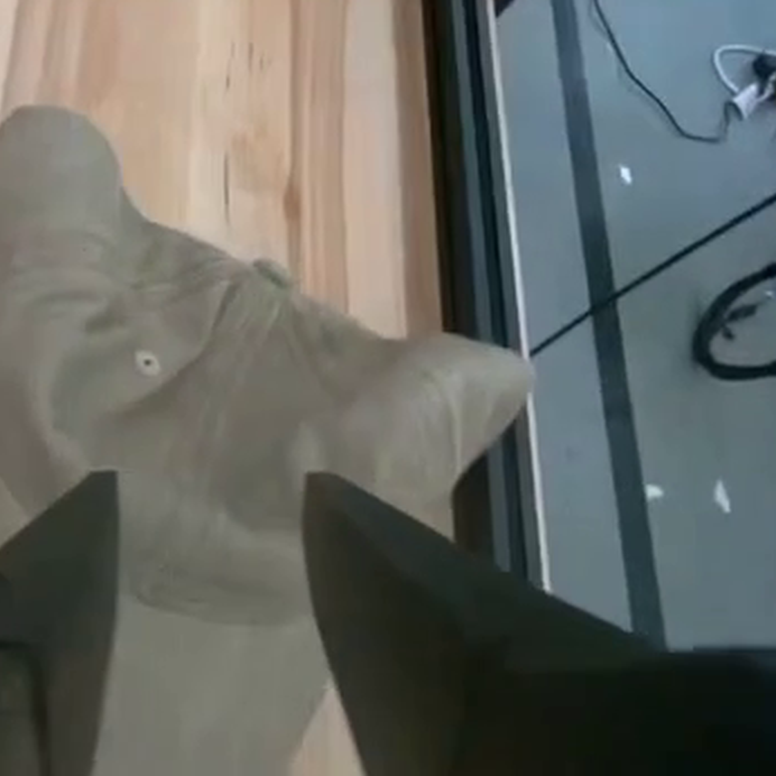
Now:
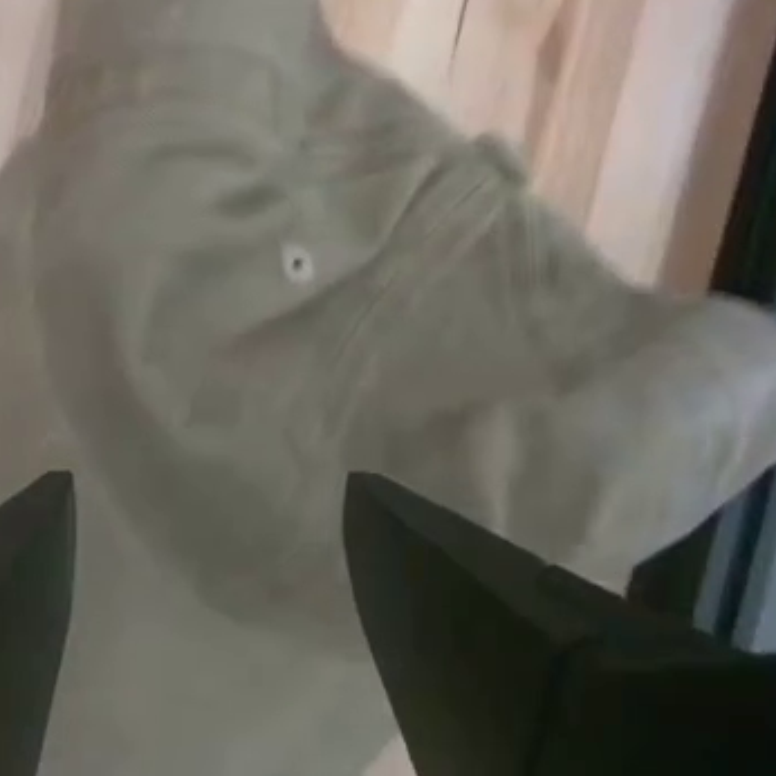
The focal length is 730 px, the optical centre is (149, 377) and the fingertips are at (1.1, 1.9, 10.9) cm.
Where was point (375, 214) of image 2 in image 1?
[196, 323]
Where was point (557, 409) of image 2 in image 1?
[341, 421]
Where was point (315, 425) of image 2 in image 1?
[185, 470]
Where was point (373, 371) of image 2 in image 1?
[223, 425]
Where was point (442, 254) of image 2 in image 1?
[250, 342]
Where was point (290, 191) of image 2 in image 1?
[133, 316]
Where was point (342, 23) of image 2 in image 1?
[146, 207]
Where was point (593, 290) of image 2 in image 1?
[357, 346]
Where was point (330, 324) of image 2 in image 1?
[184, 400]
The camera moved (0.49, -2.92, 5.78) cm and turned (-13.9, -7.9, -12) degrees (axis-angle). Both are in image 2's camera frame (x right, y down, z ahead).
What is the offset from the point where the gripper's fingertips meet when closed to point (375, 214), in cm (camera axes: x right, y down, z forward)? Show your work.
Match in image 1: (196, 323)
Lens distortion: small
Corrected for the turn = (196, 323) rotated by (13.9, 7.9, 12) degrees = (334, 159)
Shift in y = 159 − 214 = -55 px
Pixels from centre = 159 − 377 = -218 px
Depth = (focal length × move down − pixels from centre × move ahead) / shift = (730 × (-2.92) − (-218) × 5.78) / (-55) = (-2131.6 − (-1260.04)) / (-55) = -871.56 / (-55) = 15.8 cm
Right of the camera = (x − centre x) × depth / focal length = (375 − 149) × 15.8 / 730 = 4.9 cm
Down from the camera = (y − centre y) × depth / focal length = (214 − 377) × 15.8 / 730 = -3.5 cm
From the fingertips = (right, down, depth) − fingertips = (4.9, -3.5, 15.8) − (1.1, 1.9, 10.9) = (3.8, -5.4, 4.9) cm
Would closing now pinch that exact spot? no
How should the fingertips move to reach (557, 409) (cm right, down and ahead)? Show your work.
Match in image 1: (341, 421)
Lens distortion: small
Corrected for the turn = (341, 421) rotated by (13.9, 7.9, 12) degrees = (460, 294)
Shift in y = 294 − 409 = -115 px
Pixels from centre = 294 − 377 = -83 px
Depth = (focal length × move down − pixels from centre × move ahead) / shift = (730 × (-2.92) − (-83) × 5.78) / (-115) = (-2131.6 − (-479.74)) / (-115) = -1651.86 / (-115) = 14.4 cm
Right of the camera = (x − centre x) × depth / focal length = (557 − 149) × 14.4 / 730 = 8.0 cm
Down from the camera = (y − centre y) × depth / focal length = (409 − 377) × 14.4 / 730 = 0.6 cm
From the fingertips = (right, down, depth) − fingertips = (8.0, 0.6, 14.4) − (1.1, 1.9, 10.9) = (6.9, -1.3, 3.5) cm
Would closing now pinch that exact spot? no
